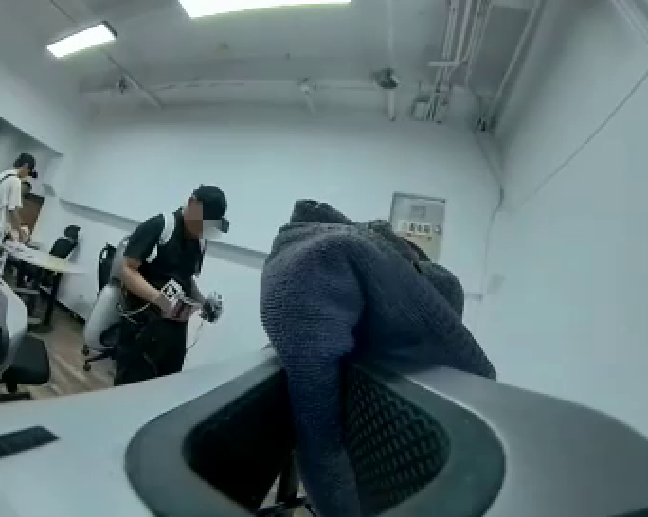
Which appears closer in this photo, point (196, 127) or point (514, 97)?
point (514, 97)

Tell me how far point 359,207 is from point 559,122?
1698 millimetres

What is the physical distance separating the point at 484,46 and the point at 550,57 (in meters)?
0.571

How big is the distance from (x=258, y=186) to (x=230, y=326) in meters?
1.418

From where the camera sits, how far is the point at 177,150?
303.5 cm

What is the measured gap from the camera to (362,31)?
6.222 feet

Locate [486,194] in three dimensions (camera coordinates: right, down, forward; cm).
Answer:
(145.0, -53.4, 230.9)

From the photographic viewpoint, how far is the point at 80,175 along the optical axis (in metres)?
3.392

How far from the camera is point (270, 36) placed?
212.3cm

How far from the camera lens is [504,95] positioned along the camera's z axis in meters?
1.935

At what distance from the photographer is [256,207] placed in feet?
9.038

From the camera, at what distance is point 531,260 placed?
1.607m

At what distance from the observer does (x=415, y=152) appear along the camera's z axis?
8.179 ft

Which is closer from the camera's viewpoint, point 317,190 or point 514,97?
point 514,97

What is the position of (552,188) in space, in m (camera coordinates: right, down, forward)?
(1.350, -0.363, 1.393)

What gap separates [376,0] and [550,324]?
7.978 feet

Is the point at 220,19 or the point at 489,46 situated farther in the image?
the point at 220,19

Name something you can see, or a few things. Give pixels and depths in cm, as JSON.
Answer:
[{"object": "cloth", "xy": [349, 296], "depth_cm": 10.0}]
